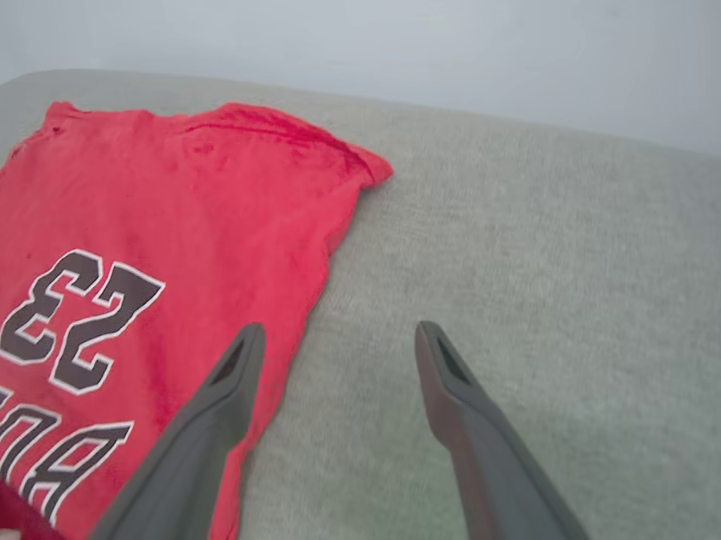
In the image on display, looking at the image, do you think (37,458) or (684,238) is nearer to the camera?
(37,458)

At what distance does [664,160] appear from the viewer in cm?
26.8

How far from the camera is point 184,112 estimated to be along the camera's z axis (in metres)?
0.339

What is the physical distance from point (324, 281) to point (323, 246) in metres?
0.022

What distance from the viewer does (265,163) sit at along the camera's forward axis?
0.269 m

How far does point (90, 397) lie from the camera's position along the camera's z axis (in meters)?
0.190

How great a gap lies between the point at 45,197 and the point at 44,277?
3.32 inches

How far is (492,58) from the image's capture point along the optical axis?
398 millimetres

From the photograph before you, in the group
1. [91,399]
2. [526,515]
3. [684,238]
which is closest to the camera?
[526,515]

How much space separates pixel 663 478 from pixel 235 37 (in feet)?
1.874

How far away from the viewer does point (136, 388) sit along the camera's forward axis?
190 mm

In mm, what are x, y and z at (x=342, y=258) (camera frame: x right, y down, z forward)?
(-11, -7, 226)

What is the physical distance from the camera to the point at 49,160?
30.3cm

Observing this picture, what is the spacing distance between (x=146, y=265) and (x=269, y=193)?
0.304 feet

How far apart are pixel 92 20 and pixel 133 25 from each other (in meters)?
0.086

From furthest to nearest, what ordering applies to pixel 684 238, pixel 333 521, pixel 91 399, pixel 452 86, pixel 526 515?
pixel 452 86
pixel 684 238
pixel 91 399
pixel 333 521
pixel 526 515

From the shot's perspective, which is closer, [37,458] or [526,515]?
[526,515]

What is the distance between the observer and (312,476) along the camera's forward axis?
171 millimetres

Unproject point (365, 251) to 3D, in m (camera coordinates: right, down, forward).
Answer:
(0.003, -0.011, 0.228)

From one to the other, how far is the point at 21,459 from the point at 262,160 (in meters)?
0.225

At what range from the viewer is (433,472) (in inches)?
6.66

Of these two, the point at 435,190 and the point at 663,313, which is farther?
the point at 435,190

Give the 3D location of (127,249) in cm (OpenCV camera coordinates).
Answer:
(-15.5, -1.4, 23.6)
